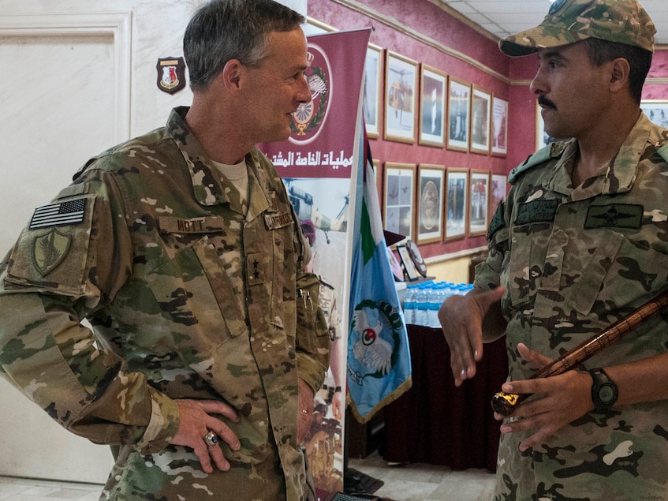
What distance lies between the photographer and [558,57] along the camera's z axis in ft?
5.96

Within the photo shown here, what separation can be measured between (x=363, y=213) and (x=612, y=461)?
8.06 feet

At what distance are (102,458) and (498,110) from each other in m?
7.34

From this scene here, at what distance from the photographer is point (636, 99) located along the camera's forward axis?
6.01 feet

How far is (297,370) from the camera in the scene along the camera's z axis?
1888 millimetres

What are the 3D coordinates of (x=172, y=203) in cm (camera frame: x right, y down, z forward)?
(-30, -9, 170)

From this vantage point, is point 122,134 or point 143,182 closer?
point 143,182

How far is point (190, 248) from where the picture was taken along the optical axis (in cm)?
170

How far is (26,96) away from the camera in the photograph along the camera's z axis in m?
4.81

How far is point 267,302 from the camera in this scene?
5.87 feet

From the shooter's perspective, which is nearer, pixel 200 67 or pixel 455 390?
pixel 200 67

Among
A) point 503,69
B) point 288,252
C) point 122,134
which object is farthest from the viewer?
point 503,69

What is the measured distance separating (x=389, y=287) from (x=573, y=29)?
93.6 inches

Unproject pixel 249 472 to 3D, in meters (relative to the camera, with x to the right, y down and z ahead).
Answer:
(-0.16, 0.42, 1.70)

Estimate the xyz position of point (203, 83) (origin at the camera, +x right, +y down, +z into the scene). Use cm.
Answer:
(-26, -33, 182)

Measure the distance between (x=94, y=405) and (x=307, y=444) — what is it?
2425mm

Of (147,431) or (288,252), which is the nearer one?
(147,431)

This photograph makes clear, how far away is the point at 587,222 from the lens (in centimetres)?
176

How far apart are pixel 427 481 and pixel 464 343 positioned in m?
3.40

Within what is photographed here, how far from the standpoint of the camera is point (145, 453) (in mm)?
1590

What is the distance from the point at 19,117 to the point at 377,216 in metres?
2.06

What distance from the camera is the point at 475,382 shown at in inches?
201

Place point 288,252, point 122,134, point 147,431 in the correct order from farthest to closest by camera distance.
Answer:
point 122,134 > point 288,252 > point 147,431
